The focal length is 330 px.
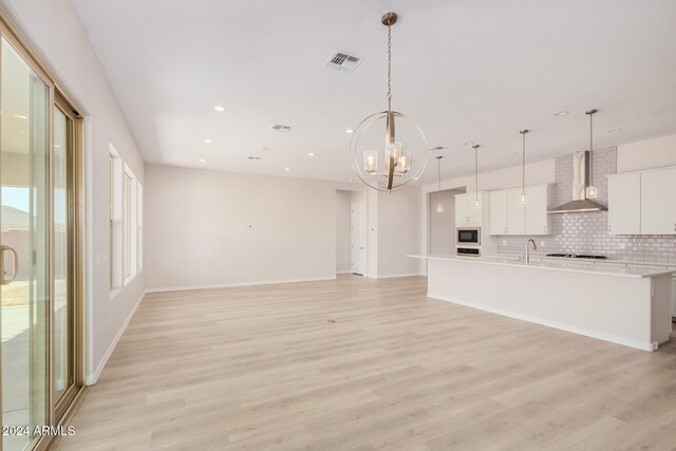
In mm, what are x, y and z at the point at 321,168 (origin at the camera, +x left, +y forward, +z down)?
(396, 7867, -1380)

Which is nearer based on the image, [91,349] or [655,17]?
[655,17]

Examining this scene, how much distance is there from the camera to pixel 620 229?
5.51m

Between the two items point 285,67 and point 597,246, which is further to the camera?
point 597,246

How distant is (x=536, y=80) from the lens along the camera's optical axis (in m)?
3.36

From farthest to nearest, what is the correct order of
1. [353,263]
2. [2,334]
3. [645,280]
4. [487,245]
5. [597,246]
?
1. [353,263]
2. [487,245]
3. [597,246]
4. [645,280]
5. [2,334]

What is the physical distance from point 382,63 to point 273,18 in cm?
109

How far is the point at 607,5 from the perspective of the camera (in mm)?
2250

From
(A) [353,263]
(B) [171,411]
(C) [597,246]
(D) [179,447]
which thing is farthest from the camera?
(A) [353,263]

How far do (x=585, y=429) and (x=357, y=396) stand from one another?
1598 mm

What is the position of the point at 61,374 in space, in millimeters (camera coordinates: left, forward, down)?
(2134, 2512, 1151)

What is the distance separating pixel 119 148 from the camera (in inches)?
166

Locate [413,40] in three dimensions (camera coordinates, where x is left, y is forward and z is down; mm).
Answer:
(-621, 2672, -1519)

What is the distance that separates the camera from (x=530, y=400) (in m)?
2.60

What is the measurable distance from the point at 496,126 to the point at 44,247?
17.3 feet

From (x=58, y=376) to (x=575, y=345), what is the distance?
5.16 metres

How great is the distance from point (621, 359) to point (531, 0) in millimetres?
3660

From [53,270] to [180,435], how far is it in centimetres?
138

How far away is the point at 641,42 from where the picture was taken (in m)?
2.65

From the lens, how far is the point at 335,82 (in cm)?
342

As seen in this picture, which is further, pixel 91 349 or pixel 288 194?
pixel 288 194

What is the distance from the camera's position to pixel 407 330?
14.8 feet

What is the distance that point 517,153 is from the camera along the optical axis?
6.38 m
